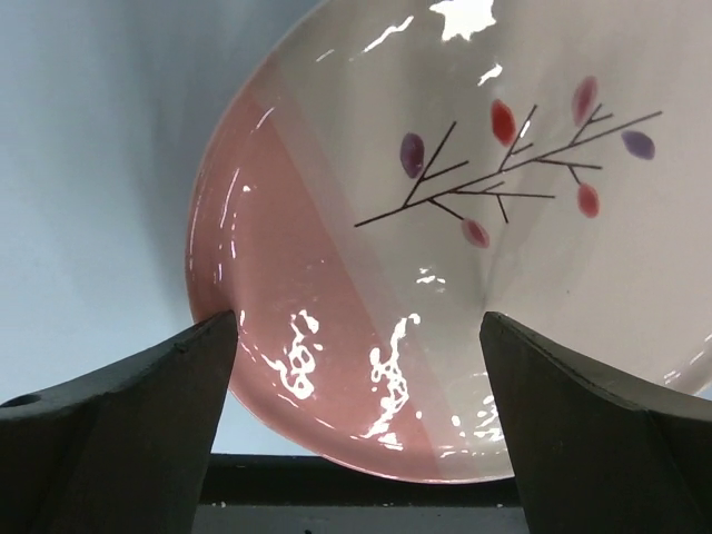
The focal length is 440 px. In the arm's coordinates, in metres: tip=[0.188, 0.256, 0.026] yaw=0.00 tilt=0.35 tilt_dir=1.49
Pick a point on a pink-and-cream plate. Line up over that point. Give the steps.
Pink-and-cream plate: pixel (378, 189)
Spot straight below the gripper: (354, 312)
Error right in the picture ≈ 0.007 m
Error up in the picture ≈ 0.045 m
Picture right, in the arm's axes = (cos(yaw), sin(yaw)) = (cos(0.00), sin(0.00)) = (1.000, 0.000)
Picture up, in the arm's axes = (-sin(yaw), cos(yaw)) = (0.000, 1.000)
Move = error right * picture right + error up * picture up = 0.007 * (1.000, 0.000) + 0.045 * (0.000, 1.000) = (0.007, 0.045) m
Goal = tip + move = (0.188, 0.256) + (0.007, 0.045) = (0.195, 0.301) m
Length of the move = sqrt(0.007^2 + 0.045^2) = 0.046 m
Lined up before the move (within 0.02 m)? 0.046 >= 0.02, so no
